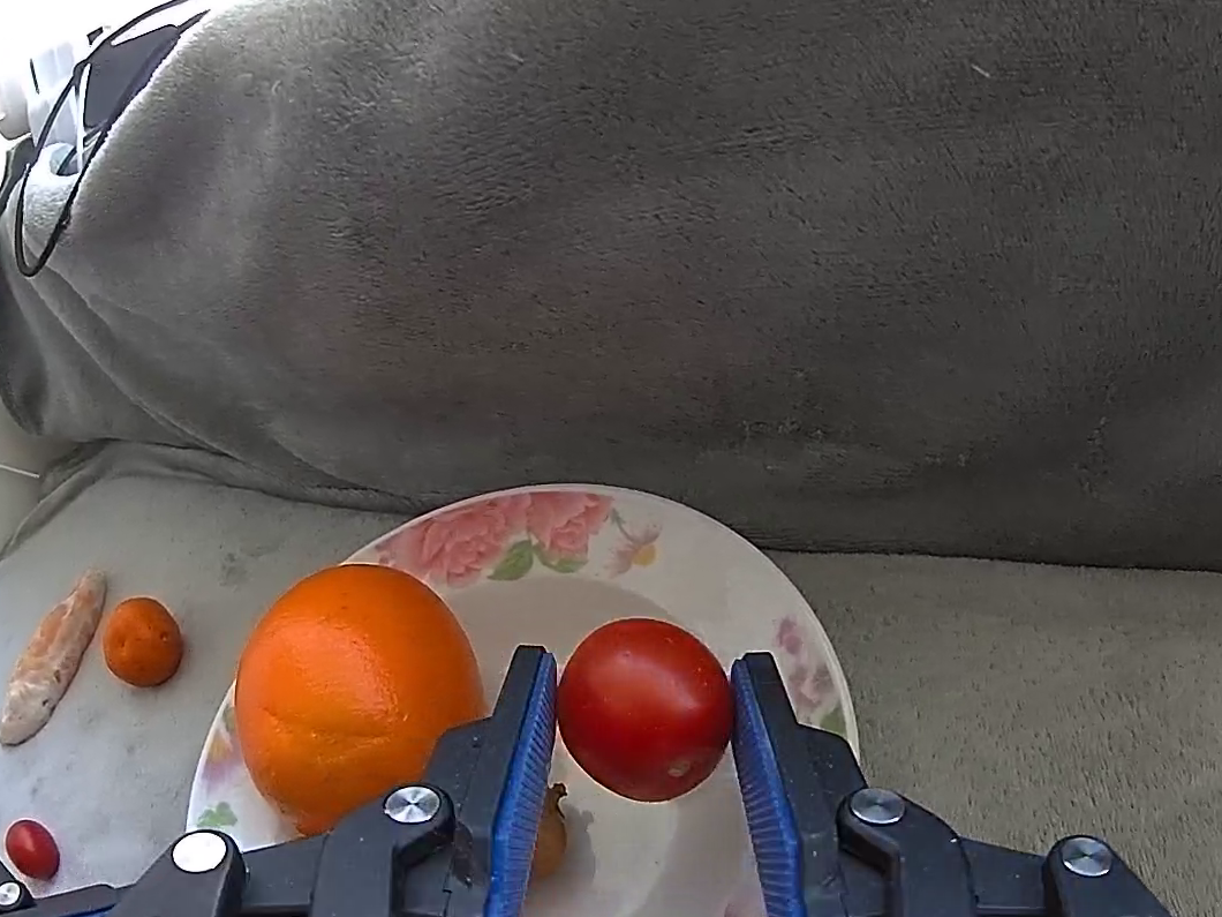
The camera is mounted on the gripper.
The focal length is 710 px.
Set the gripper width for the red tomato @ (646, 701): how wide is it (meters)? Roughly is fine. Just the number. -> 0.03
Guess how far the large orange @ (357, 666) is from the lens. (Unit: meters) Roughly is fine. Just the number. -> 0.14
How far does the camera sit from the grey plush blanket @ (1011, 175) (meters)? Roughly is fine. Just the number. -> 0.11
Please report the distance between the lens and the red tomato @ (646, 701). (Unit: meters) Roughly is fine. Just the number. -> 0.11
